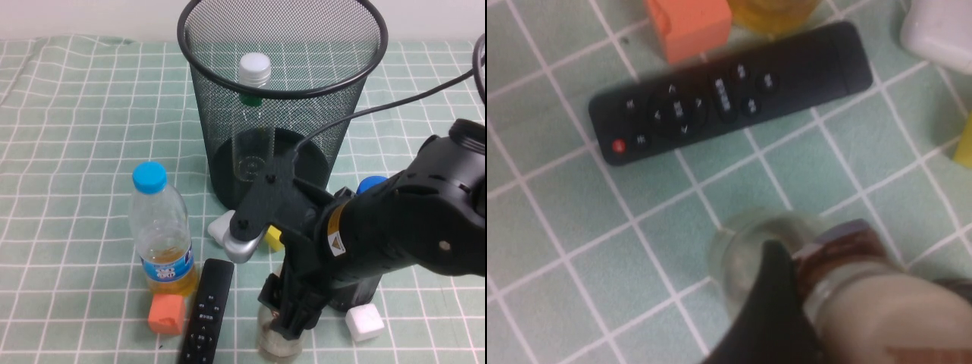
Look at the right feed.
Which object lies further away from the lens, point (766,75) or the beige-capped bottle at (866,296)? point (766,75)
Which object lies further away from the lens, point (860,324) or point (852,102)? point (852,102)
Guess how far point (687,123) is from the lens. 0.254 m
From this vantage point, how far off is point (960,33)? 0.263 m
